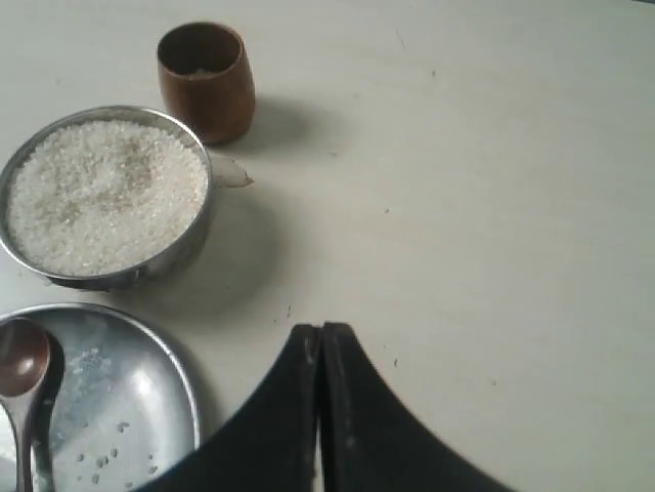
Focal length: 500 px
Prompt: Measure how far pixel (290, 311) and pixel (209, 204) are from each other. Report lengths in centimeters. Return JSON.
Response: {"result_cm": 9.5}

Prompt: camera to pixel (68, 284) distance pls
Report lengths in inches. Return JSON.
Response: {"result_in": 12.1}

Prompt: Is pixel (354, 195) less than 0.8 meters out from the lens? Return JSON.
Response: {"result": true}

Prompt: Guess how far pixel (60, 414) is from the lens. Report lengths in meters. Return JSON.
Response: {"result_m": 0.321}

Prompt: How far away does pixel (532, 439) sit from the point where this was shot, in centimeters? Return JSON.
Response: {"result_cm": 32.2}

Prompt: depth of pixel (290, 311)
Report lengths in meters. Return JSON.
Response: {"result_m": 0.362}

